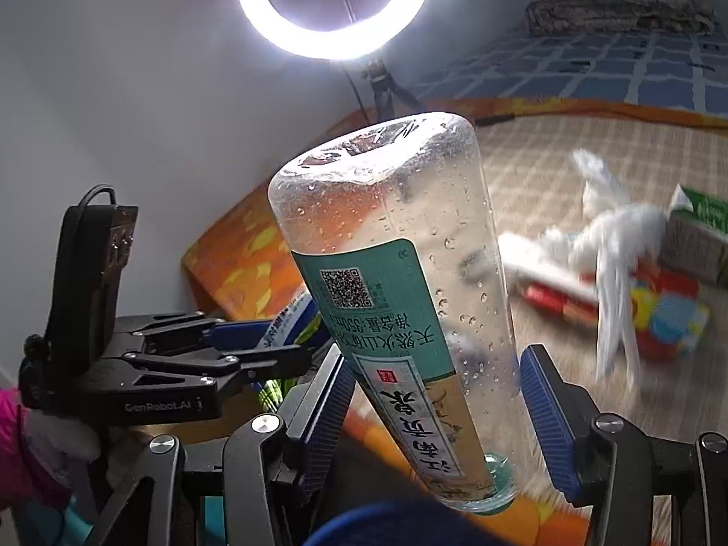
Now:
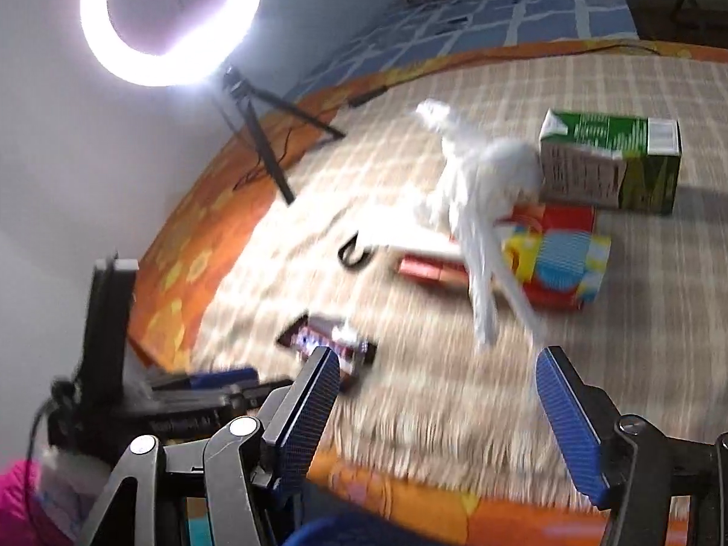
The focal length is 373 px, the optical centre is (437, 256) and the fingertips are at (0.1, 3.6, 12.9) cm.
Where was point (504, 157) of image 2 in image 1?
[648, 221]
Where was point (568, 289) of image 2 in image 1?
[670, 345]
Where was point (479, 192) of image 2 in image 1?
[626, 247]
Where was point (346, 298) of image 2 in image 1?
[461, 307]
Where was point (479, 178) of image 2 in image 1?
[629, 236]
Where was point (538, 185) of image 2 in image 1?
[660, 249]
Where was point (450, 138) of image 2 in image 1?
[596, 189]
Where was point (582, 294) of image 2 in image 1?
[679, 351]
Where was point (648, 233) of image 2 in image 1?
out of view
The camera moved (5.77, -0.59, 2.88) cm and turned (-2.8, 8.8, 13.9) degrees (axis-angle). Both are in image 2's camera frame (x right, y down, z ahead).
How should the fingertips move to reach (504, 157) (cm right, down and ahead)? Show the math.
Same point in image 1: (648, 221)
Lens distortion: too large to triangulate
Depth ≈ 21.6 cm
Right of the camera ≈ 4.0 cm
Down from the camera ≈ -5.9 cm
From the fingertips = (right, down, depth) − fingertips = (4.0, -5.9, 21.6) − (0.1, 3.6, 12.9) = (3.9, -9.5, 8.7) cm
Between the fingers? no
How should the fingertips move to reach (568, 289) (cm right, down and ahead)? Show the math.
Same point in image 1: (670, 345)
Lens distortion: too large to triangulate
Depth ≈ 21.7 cm
Right of the camera ≈ 8.0 cm
Down from the camera ≈ 2.0 cm
From the fingertips = (right, down, depth) − fingertips = (8.0, 2.0, 21.7) − (0.1, 3.6, 12.9) = (7.9, -1.6, 8.8) cm
Between the fingers? no
